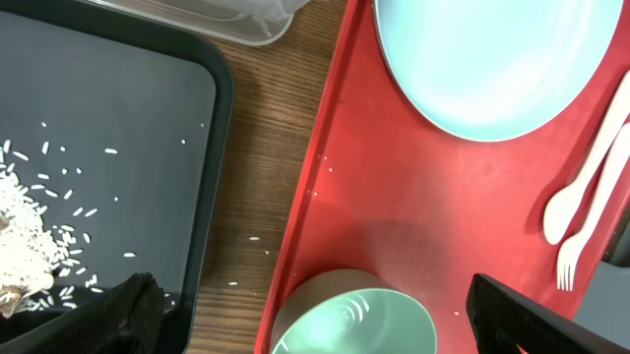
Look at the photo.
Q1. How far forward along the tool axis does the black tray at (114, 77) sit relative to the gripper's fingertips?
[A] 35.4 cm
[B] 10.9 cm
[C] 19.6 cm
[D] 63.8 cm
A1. [B] 10.9 cm

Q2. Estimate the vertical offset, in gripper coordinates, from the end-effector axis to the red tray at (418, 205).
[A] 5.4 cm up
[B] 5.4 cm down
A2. [B] 5.4 cm down

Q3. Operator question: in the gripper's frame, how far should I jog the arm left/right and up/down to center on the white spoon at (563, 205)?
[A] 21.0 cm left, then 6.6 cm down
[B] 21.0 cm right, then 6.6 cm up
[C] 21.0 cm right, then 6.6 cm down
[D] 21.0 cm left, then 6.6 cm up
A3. [C] 21.0 cm right, then 6.6 cm down

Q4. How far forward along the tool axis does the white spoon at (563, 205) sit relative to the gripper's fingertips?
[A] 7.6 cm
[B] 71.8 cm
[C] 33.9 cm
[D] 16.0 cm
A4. [D] 16.0 cm

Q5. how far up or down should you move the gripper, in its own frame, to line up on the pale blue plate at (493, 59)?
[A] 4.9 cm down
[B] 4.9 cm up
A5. [B] 4.9 cm up

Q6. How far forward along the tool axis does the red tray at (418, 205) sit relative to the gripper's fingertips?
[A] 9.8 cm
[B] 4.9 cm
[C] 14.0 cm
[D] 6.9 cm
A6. [C] 14.0 cm

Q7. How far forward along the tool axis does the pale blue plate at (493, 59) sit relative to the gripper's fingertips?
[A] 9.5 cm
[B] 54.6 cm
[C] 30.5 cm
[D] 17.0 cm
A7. [D] 17.0 cm

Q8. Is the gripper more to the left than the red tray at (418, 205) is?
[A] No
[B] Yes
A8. [B] Yes

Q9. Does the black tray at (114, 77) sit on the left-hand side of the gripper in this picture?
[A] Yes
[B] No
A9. [A] Yes

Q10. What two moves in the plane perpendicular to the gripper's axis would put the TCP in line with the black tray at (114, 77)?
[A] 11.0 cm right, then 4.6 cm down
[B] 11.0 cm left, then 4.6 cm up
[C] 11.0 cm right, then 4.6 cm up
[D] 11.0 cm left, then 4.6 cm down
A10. [B] 11.0 cm left, then 4.6 cm up

